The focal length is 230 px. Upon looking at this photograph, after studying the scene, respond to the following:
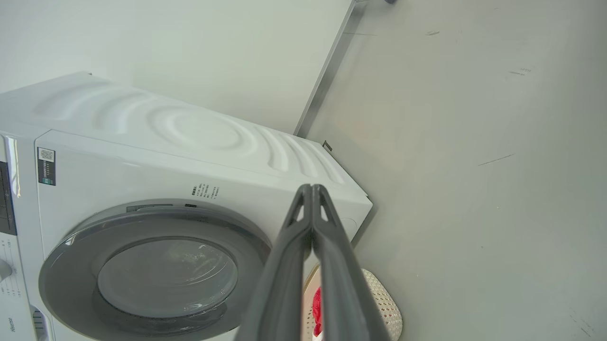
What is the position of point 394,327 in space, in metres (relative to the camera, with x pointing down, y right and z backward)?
(0.308, 0.179, -0.445)

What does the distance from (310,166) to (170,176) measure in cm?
30.9

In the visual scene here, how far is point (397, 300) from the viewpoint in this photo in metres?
0.508

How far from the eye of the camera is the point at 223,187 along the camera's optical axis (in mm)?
418

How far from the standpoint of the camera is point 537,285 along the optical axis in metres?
0.325

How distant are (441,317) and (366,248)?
0.210m

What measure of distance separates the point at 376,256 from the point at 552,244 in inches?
12.95

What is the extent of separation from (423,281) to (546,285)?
0.651 ft

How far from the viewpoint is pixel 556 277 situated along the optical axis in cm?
30.9

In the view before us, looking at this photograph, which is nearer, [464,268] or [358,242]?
[464,268]

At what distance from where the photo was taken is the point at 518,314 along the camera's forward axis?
33.5 centimetres

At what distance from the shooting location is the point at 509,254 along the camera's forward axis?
0.365 meters

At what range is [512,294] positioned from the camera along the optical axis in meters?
0.349

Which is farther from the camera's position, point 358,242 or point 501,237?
point 358,242

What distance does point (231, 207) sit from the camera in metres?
0.436

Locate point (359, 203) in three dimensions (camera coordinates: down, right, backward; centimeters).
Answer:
(8.0, 13.3, -54.1)

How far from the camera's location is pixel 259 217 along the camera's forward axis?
47.1 centimetres

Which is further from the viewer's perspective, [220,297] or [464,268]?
[220,297]

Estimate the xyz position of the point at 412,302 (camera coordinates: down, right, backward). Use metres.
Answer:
(0.281, 0.232, -0.483)

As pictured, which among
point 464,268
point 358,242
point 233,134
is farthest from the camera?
point 358,242

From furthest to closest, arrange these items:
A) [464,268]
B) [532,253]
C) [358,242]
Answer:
[358,242]
[464,268]
[532,253]

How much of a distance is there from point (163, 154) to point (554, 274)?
61.7 centimetres

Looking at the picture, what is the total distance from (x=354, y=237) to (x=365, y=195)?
0.125 meters
